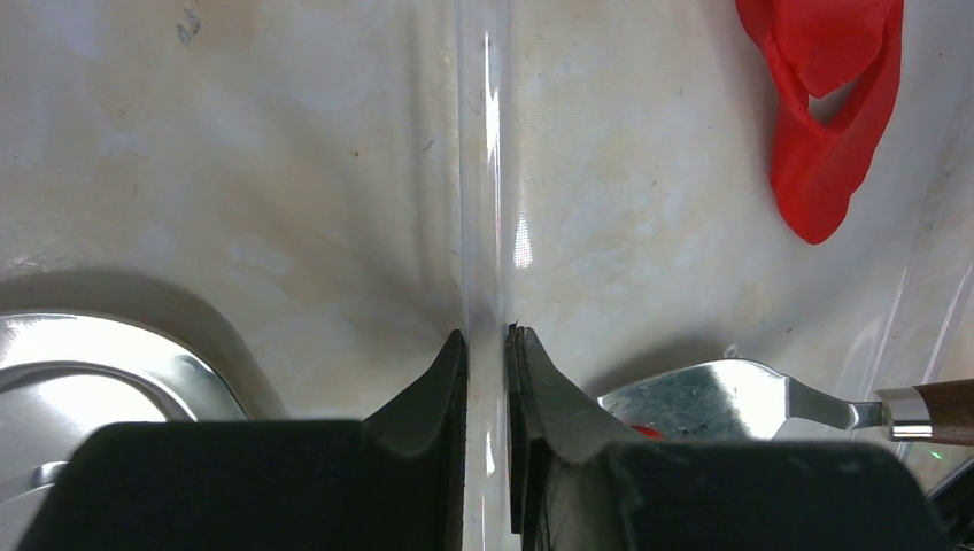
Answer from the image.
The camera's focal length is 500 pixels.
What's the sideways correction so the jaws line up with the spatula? 8.7 centimeters right
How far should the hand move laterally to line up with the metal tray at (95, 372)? 9.2 centimeters left
